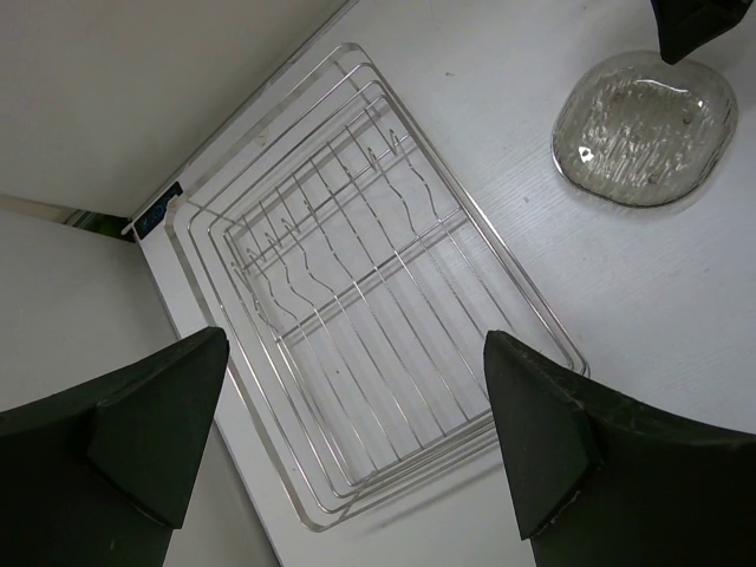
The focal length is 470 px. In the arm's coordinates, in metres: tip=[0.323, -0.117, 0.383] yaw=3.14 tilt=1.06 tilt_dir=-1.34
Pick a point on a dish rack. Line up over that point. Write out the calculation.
Dish rack: pixel (356, 274)
Where the gripper would land: (502, 344)
Error right in the picture: about -0.169 m
Error up in the picture: about 0.085 m
Picture right, in the arm's axes = (cos(yaw), sin(yaw)) = (cos(3.14), sin(3.14)) = (-1.000, 0.002)
Picture up, in the arm's axes = (-sin(yaw), cos(yaw)) = (-0.002, -1.000)
Move = error right * picture right + error up * picture up = -0.169 * (-1.000, 0.002) + 0.085 * (-0.002, -1.000) = (0.169, -0.085) m
Goal = tip + move = (0.323, -0.117) + (0.169, -0.085) = (0.492, -0.202) m
Length of the move = sqrt(0.169^2 + (-0.085)^2) = 0.189 m
Already lined up (within 0.02 m)? 0.189 >= 0.02, so no
